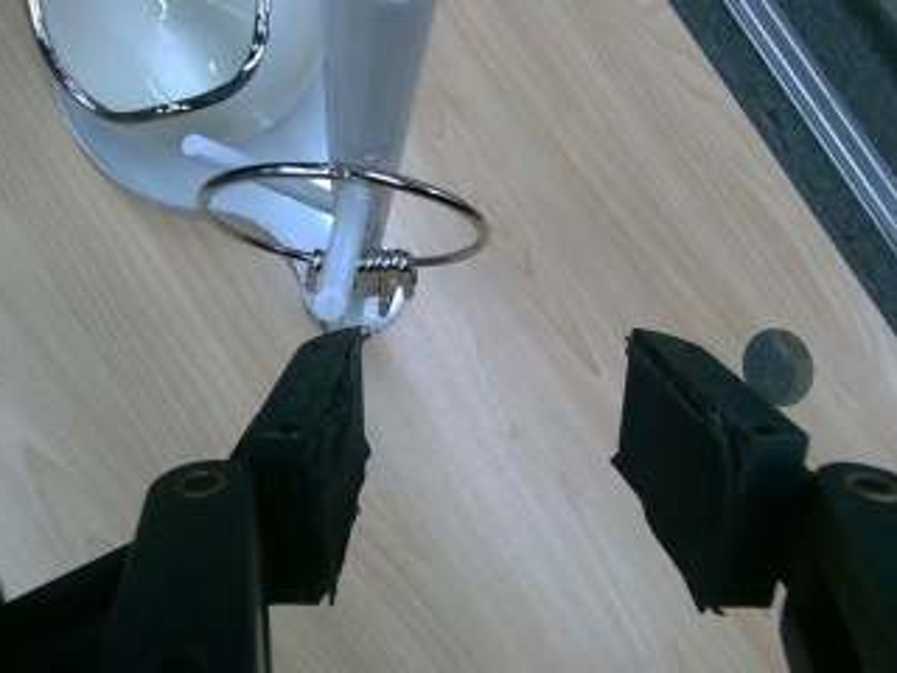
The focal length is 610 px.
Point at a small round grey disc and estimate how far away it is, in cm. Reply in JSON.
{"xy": [780, 365], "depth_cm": 38.5}
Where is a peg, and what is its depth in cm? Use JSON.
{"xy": [332, 273], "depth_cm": 12.6}
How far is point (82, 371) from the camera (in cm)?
31.8
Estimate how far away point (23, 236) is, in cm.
32.4
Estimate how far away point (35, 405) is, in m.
0.31
